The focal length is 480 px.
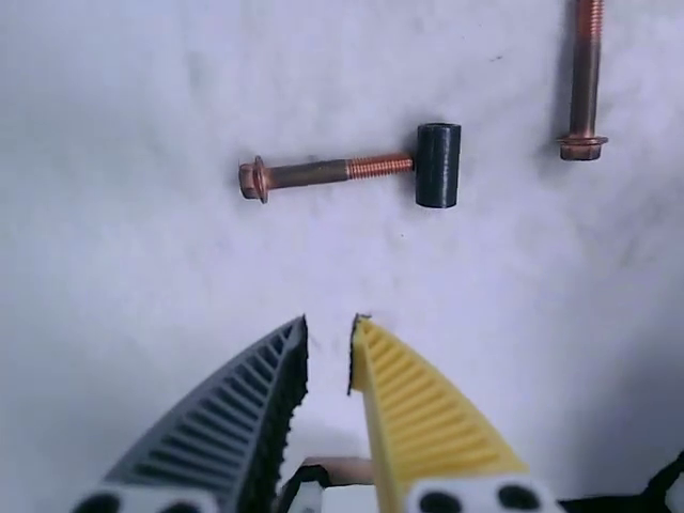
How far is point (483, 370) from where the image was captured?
250 millimetres

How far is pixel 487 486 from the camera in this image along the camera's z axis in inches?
3.04

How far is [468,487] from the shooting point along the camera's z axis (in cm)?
7.7

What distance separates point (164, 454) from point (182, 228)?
0.153 m

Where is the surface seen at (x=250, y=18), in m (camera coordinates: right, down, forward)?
(-0.037, -0.095, 0.193)

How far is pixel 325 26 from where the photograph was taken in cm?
19.4

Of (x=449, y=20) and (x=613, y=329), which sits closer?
(x=449, y=20)

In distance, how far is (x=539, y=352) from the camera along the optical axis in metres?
0.245

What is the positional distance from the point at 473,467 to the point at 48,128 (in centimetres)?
21.4

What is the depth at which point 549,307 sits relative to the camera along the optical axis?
237 mm

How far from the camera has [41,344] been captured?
0.798 feet

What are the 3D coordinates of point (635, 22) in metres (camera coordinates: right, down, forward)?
(0.117, -0.094, 0.192)

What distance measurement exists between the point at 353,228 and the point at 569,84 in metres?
0.108

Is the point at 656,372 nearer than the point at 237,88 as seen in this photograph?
No

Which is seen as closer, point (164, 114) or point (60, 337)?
point (164, 114)

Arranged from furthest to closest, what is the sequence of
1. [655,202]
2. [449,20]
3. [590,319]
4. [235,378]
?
1. [590,319]
2. [655,202]
3. [449,20]
4. [235,378]

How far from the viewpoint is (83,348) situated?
0.802 ft

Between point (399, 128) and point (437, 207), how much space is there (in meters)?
0.038

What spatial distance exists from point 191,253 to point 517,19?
6.78 inches

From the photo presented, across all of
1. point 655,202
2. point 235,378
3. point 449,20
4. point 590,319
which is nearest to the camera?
point 235,378

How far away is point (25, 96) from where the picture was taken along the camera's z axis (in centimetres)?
20.3

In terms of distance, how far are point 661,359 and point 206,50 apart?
26.1cm

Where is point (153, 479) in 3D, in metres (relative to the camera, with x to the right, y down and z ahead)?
(-0.031, 0.037, 0.080)
